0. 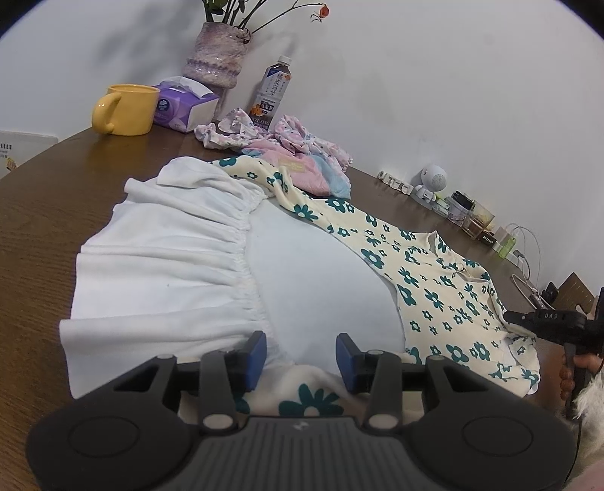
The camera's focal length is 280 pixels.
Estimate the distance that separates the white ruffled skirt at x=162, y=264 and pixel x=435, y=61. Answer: 83.9cm
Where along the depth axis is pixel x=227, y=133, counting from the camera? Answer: 50.5cm
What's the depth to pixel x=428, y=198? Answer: 77.0cm
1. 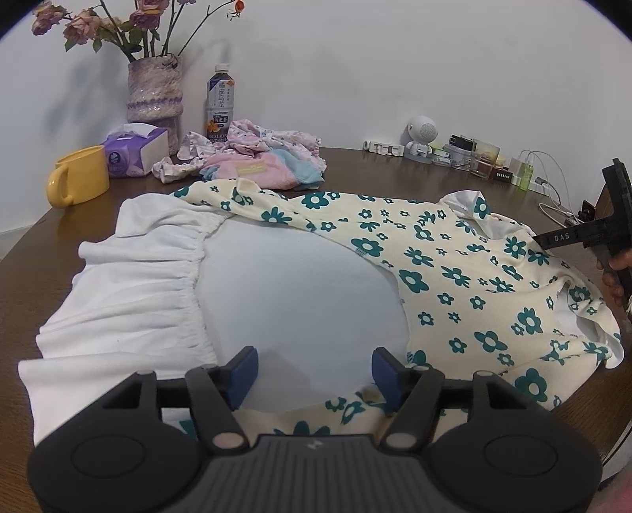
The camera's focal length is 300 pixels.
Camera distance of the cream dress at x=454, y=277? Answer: 26.0cm
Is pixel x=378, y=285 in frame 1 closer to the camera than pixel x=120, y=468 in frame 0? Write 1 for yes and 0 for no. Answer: 0
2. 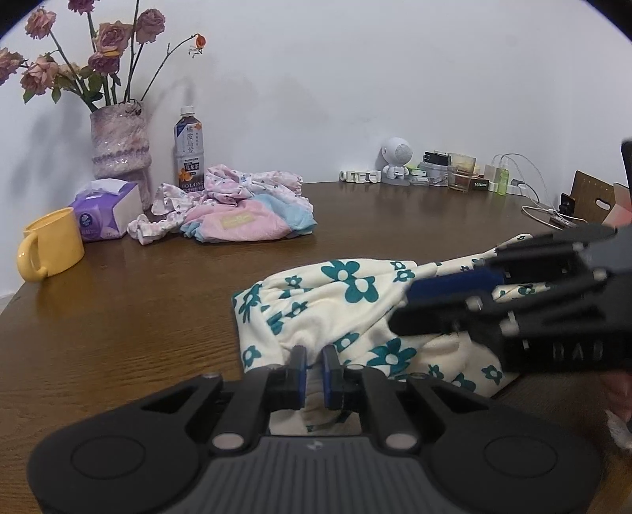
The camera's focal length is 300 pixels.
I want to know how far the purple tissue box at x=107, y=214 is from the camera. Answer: 36.8cm
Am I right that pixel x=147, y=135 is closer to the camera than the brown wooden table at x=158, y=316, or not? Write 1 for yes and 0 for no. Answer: 0
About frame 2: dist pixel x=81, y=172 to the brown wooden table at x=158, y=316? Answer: 57.1cm
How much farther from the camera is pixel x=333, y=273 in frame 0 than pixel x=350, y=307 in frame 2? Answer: 9.3cm
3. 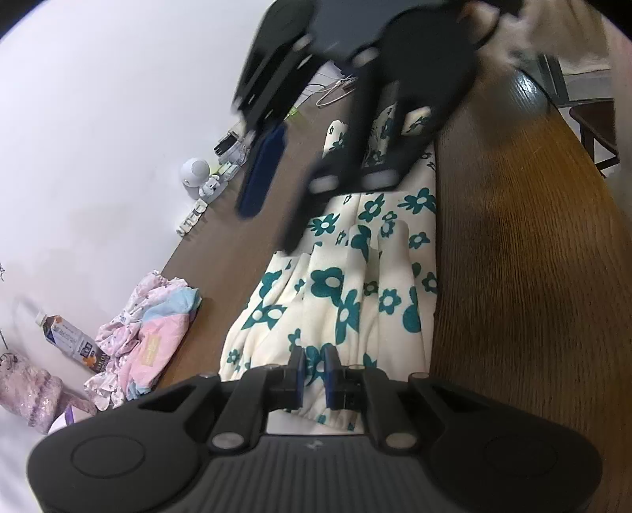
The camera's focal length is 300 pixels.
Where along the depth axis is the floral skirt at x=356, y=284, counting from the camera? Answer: 17.2cm
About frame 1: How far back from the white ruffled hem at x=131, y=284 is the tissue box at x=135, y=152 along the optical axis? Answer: 19.8cm
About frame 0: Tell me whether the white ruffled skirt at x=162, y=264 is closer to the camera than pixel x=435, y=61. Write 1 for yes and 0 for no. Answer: 1
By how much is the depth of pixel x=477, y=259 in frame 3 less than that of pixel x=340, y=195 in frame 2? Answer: 43.1cm
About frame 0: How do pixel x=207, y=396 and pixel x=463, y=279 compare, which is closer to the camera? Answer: pixel x=207, y=396
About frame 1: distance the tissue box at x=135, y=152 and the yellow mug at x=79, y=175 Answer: 11.2cm
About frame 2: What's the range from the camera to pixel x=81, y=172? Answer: 49.2cm
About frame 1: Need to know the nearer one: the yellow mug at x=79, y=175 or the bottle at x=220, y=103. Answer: the yellow mug
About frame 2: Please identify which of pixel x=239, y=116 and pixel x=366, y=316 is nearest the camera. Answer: pixel x=366, y=316
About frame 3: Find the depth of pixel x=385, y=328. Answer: 14.3cm
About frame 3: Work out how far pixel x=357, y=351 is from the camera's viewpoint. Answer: 15.0cm
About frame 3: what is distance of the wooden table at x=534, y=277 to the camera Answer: 13.3cm
